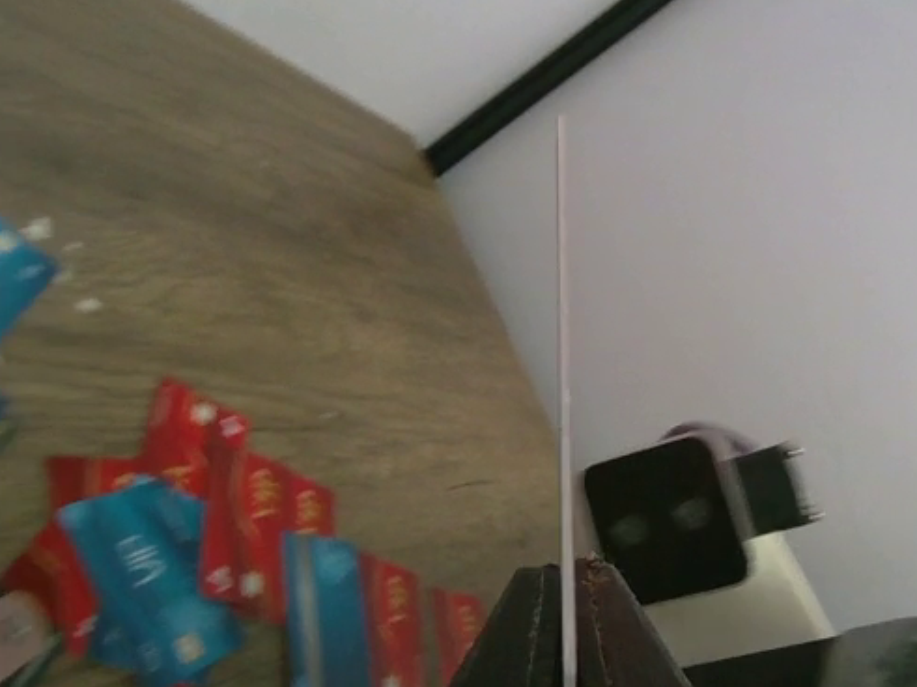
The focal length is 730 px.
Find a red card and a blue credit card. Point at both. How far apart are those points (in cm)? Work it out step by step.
Red card: at (45, 570), depth ≈ 28.1 cm
Blue credit card: at (324, 592), depth ≈ 39.0 cm
Gap across the image ≈ 8.6 cm
Depth gap = 39.0 − 28.1 = 10.9 cm
Total distance = √(gap across the image² + depth gap²) = √(8.6² + 10.9²) = 13.9 cm
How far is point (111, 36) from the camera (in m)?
0.496
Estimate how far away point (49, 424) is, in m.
0.313
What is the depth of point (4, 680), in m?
0.252
